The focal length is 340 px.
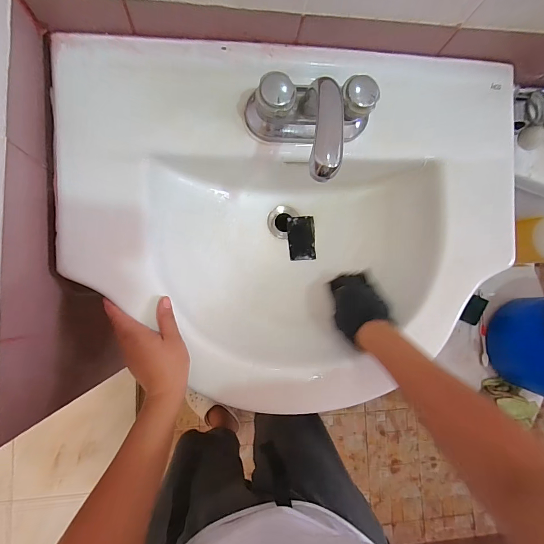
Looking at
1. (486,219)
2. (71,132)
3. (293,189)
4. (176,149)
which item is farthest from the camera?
(293,189)

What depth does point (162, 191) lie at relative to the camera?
18.41 inches

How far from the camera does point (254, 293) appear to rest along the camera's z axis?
55.0cm

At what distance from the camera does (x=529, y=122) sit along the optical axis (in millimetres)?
538

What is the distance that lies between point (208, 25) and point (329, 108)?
0.225 m

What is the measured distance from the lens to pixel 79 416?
109.0cm

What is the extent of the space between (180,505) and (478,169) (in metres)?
0.634

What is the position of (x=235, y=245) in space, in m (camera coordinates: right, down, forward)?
(-0.062, -0.044, 0.572)

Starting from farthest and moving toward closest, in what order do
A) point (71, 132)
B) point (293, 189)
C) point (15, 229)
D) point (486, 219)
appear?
point (293, 189) > point (486, 219) > point (71, 132) > point (15, 229)

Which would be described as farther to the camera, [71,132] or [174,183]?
[174,183]

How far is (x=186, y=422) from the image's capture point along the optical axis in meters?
1.152

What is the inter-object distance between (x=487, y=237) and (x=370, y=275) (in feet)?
0.582

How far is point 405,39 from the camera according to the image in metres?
0.449

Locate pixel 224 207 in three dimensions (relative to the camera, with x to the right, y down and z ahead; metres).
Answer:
(-0.078, -0.106, 0.560)

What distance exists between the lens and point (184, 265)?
19.66 inches

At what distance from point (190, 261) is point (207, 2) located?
0.317m

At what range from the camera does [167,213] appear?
0.478m

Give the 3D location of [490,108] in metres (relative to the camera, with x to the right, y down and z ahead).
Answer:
(0.317, -0.238, 0.493)

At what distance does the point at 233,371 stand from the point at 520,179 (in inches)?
21.97

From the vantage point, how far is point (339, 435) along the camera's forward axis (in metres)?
1.201

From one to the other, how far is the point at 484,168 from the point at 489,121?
6.5 centimetres

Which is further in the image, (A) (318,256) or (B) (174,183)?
(A) (318,256)
